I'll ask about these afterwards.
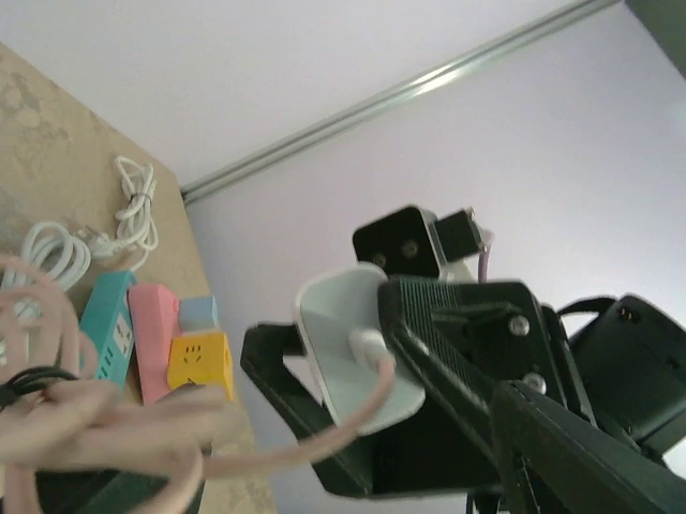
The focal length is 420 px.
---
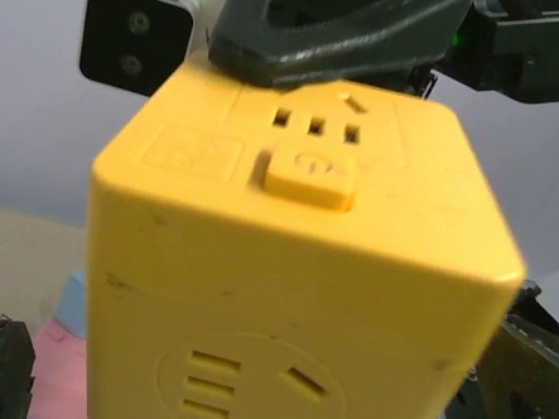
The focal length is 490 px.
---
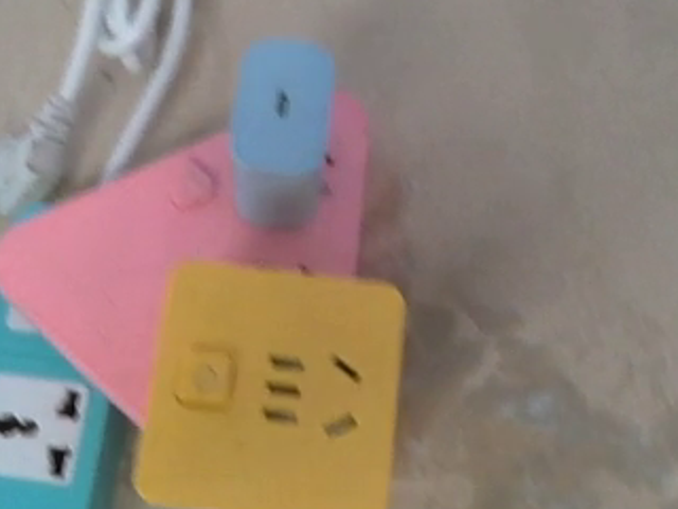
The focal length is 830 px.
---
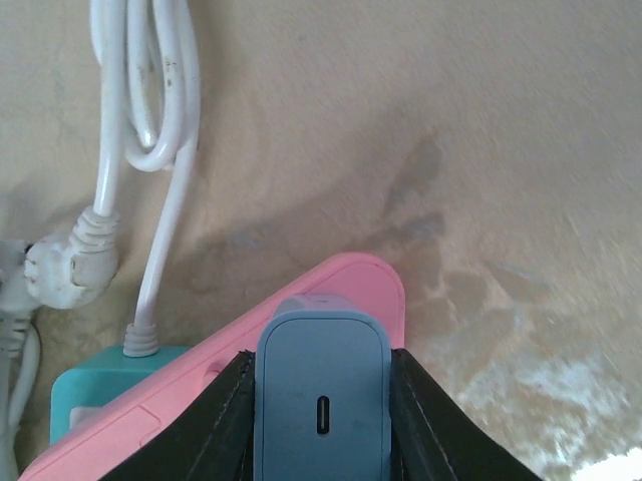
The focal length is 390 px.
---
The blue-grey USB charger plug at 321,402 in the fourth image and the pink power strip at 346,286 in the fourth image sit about 5.4 cm from each other.
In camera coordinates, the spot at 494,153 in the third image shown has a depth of 30.1 cm.
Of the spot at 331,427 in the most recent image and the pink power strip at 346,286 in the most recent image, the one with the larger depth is the pink power strip at 346,286 in the most recent image.
